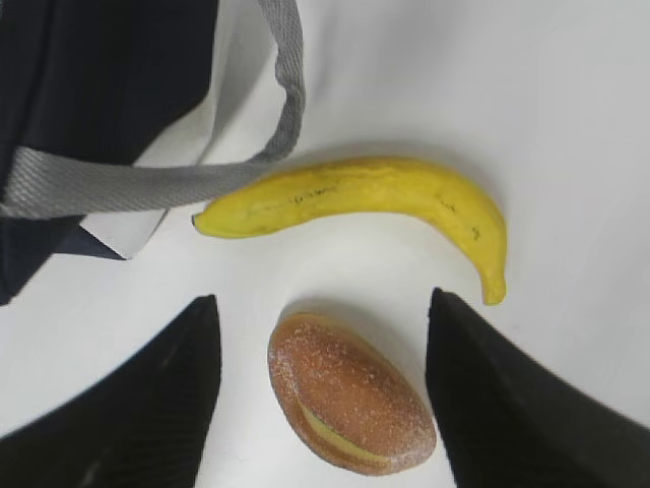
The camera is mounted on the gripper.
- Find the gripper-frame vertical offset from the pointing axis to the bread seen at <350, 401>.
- 119 millimetres down
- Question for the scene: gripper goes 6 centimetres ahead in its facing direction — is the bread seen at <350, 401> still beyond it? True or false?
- True
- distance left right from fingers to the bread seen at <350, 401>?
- 16 millimetres right
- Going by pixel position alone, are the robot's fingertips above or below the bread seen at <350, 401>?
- Above
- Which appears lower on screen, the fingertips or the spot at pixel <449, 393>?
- The spot at pixel <449, 393>
